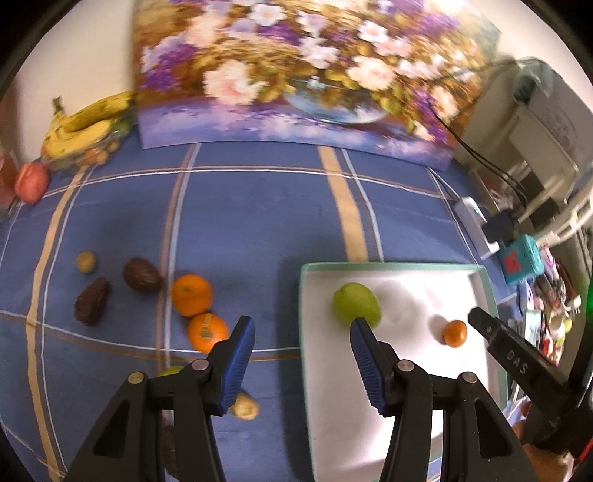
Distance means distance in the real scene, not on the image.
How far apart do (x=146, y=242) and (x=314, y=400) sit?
0.23 metres

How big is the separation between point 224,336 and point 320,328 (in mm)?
89

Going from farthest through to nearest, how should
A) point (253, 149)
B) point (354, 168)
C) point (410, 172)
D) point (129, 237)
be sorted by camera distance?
point (410, 172), point (354, 168), point (253, 149), point (129, 237)

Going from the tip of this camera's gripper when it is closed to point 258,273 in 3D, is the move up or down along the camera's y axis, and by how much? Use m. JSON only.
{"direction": "up", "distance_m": 0.022}

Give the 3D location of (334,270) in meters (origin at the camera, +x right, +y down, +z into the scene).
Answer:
(0.034, 0.009, 0.220)

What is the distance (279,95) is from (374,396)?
343 millimetres

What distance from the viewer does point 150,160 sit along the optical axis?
25.8cm

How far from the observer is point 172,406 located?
6.1cm

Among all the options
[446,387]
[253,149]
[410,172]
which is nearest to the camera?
[446,387]

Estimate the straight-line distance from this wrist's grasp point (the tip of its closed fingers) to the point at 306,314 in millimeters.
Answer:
83

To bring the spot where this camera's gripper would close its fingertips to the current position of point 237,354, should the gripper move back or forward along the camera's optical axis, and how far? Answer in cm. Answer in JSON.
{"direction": "back", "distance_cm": 4.6}

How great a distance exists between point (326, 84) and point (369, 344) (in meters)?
0.33

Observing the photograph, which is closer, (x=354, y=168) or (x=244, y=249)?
(x=244, y=249)

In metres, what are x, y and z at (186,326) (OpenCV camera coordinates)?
(-0.105, 0.061, 0.185)

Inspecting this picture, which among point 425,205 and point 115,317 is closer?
point 115,317

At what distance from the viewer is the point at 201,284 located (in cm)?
18.1

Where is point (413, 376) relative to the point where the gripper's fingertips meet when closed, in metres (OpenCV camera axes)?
(0.041, 0.007, -0.064)

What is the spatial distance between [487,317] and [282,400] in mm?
199

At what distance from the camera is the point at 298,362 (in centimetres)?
19.3

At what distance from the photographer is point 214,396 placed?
6.2 centimetres

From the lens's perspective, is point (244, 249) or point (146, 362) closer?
point (146, 362)

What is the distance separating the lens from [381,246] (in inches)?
10.35

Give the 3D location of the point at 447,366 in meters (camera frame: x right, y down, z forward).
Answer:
(0.181, 0.128, 0.212)

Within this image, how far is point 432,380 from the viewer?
0.221 ft

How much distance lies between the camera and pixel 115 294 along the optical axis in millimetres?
177

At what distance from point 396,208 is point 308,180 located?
0.13m

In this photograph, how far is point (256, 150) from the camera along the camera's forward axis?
0.30 metres
